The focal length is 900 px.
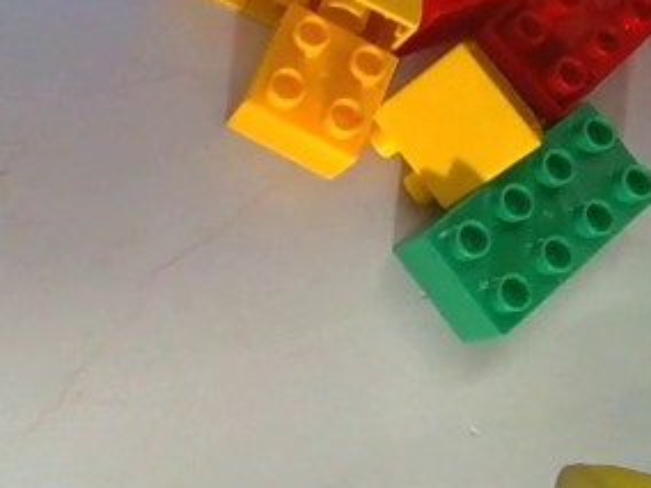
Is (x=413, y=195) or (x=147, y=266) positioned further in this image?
(x=413, y=195)

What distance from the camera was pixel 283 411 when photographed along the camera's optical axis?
8.88 inches

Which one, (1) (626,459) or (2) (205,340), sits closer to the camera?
(2) (205,340)

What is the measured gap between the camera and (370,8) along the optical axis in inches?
8.69

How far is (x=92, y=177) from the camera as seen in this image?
0.720 ft

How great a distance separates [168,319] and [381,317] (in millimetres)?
56

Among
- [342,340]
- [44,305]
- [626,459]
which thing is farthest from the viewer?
[626,459]

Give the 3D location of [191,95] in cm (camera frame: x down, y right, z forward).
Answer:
(-3.9, -3.5, 23.2)

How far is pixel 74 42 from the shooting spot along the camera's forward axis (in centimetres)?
22.4

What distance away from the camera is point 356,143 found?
0.225 m

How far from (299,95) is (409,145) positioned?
3.4 centimetres

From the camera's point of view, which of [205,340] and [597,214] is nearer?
[205,340]

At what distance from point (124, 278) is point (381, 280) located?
6.7 cm

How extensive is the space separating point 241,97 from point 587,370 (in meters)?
0.118

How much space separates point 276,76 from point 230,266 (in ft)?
0.160

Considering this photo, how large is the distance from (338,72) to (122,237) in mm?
68

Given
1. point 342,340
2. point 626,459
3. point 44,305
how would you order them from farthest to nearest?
point 626,459 > point 342,340 > point 44,305

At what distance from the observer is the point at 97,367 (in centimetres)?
21.2

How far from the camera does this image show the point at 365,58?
228mm

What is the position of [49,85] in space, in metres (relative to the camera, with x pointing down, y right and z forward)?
(-0.040, -0.070, 0.220)

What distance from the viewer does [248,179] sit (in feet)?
0.766

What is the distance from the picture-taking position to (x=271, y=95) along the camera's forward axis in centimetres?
21.7

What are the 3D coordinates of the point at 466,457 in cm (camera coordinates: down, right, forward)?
(5.3, 3.4, 24.0)
